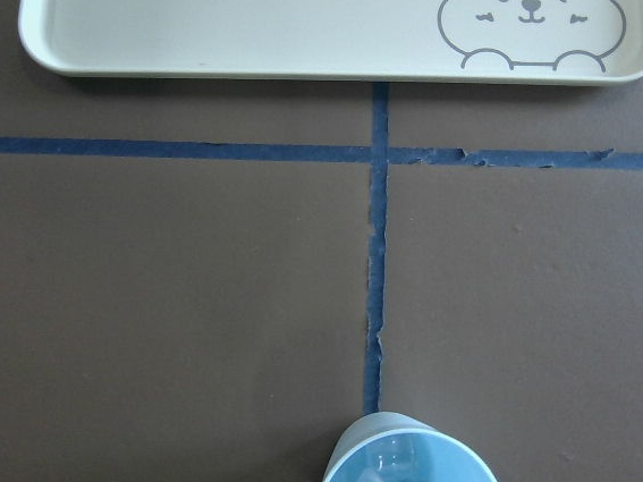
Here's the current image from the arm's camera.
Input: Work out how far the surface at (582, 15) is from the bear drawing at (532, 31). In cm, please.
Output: about 3.2cm
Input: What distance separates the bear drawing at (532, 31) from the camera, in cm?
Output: about 31.3cm
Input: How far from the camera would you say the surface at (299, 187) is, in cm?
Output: about 30.4cm
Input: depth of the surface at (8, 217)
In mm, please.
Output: about 303mm
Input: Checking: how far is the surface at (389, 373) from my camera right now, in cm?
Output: about 29.3cm
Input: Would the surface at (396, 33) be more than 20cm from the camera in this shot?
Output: yes
